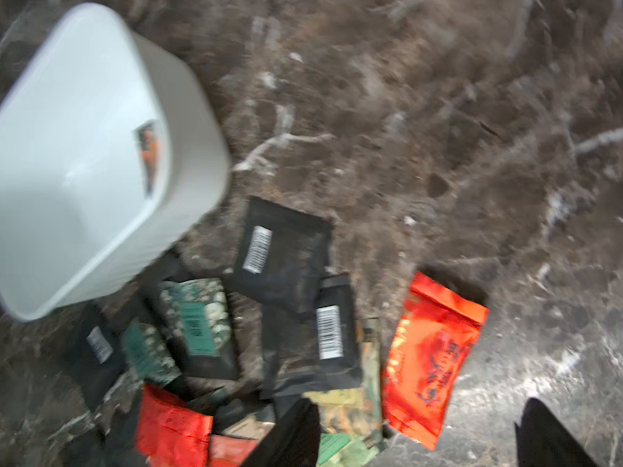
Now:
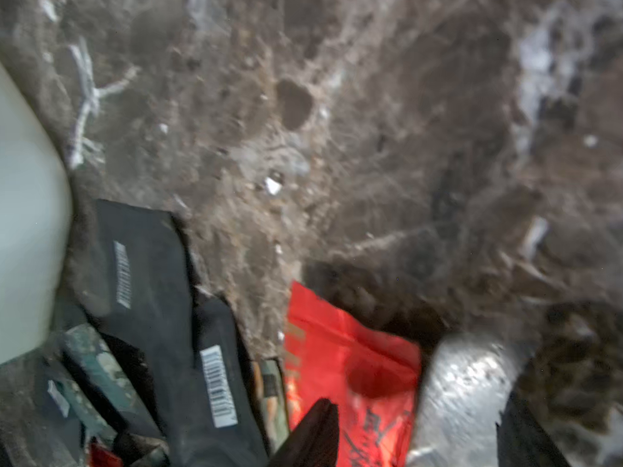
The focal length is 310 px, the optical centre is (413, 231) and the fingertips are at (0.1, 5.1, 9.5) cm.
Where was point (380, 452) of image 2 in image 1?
[452, 365]
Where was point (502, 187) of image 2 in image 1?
[533, 247]
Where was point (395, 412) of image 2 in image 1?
[465, 344]
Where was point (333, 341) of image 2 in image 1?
[438, 306]
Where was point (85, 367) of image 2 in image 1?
[174, 315]
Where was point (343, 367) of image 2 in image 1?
[440, 319]
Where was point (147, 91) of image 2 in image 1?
[334, 149]
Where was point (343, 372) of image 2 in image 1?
[440, 322]
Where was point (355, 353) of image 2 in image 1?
[448, 312]
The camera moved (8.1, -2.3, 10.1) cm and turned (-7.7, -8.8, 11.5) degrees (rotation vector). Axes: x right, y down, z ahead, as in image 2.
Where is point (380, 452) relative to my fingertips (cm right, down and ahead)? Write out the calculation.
Match in image 1: (452, 365)
Lens distortion: small
Corrected for the turn = (452, 365) rotated by (7.7, 8.8, -11.5) degrees = (520, 307)
Disparity in y = 307 − 452 = -145 px
Pixels from centre = 307 − 231 = 76 px
Depth = (focal length × move down − pixels from centre × move ahead) / disparity = (310 × (-2.3) − 76 × 10.1) / (-145) = (-713 − 767.6) / (-145) = -1480.6 / (-145) = 10.2 cm
Right of the camera ≈ -1.1 cm
Down from the camera ≈ 6.8 cm
From the fingertips = (right, down, depth) − fingertips = (-1.1, 6.8, 10.2) − (0.1, 5.1, 9.5) = (-1.2, 1.7, 0.7) cm
If I closed now, would that point be between the fingertips? no
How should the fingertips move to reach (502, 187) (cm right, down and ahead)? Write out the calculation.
Match in image 1: (533, 247)
Lens distortion: small
Corrected for the turn = (533, 247) rotated by (7.7, 8.8, -11.5) degrees = (589, 174)
Disparity in x = 589 − 502 = 87 px
Pixels from centre = 589 − 413 = 176 px
Depth = (focal length × move right − pixels from centre × move ahead) / disparity = (310 × 8.1 − 176 × 10.1) / 87 = (2511 − 1777.6) / 87 = 733.4 / 87 = 8.4 cm
Right of the camera = (x − centre x) × depth / focal length = (502 − 413) × 8.4 / 310 = 2.4 cm
Down from the camera = (y − centre y) × depth / focal length = (187 − 231) × 8.4 / 310 = -1.2 cm
From the fingertips = (right, down, depth) − fingertips = (2.4, -1.2, 8.4) − (0.1, 5.1, 9.5) = (2.3, -6.3, -1.1) cm
If I closed now, would that point be between the fingertips? no
